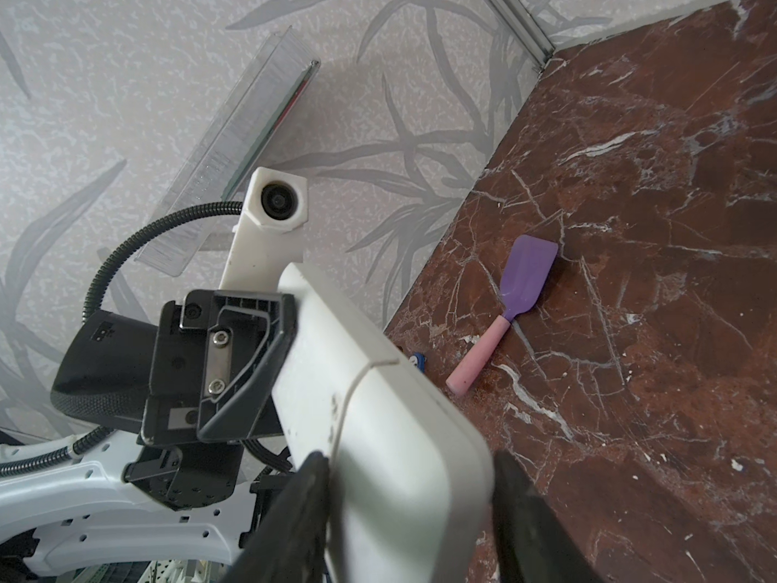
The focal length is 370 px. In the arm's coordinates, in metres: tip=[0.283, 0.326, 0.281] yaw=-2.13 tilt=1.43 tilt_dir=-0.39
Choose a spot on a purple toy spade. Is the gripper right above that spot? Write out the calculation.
Purple toy spade: pixel (513, 296)
Going straight down, the gripper lands at: (400, 469)
Gap right in the picture ≈ -0.076 m (as if seen from straight overhead; perspective puts the point's pixel right of the landing spot)
Gap up in the picture ≈ 0.278 m
Picture right, in the arm's axes = (cos(yaw), sin(yaw)) = (cos(-2.13), sin(-2.13)) = (-0.531, -0.848)
Picture up, in the arm's axes = (-sin(yaw), cos(yaw)) = (0.848, -0.531)
Move = gap right · picture right + gap up · picture up = -0.076 · (-0.531, -0.848) + 0.278 · (0.848, -0.531) = (0.276, -0.083) m
Goal = tip + move = (0.283, 0.326) + (0.276, -0.083) = (0.559, 0.243) m
Distance to move = √(0.276² + (-0.083)²) = 0.288 m
Lined up (within 0.02 m)? 0.288 ≥ 0.02, so no
